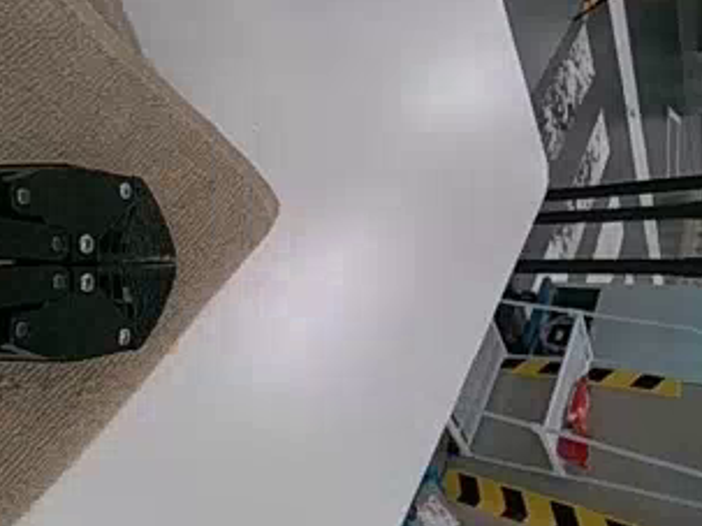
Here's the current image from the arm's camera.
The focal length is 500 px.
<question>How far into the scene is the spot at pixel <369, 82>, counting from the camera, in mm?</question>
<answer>398 millimeters, roughly.</answer>
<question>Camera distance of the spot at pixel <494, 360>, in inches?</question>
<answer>It's 90.8 inches away.</answer>
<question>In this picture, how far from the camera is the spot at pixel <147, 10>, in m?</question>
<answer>The depth is 0.254 meters.</answer>
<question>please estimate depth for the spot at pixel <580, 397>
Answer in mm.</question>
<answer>Depth: 1893 millimeters.</answer>
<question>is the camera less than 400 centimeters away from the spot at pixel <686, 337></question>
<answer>Yes.</answer>
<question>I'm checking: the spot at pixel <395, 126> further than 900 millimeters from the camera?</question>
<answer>No.</answer>
